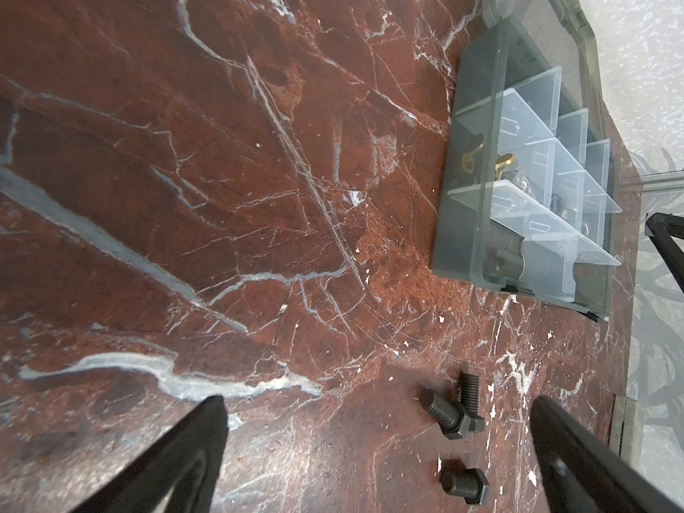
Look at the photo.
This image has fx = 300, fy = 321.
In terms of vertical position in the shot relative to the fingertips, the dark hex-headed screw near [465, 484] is further down.
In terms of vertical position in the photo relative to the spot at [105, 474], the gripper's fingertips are further up.
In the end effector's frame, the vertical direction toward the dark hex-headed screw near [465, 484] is down.
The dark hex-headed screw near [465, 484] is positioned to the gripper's right.
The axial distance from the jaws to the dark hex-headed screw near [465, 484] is 0.077 m.
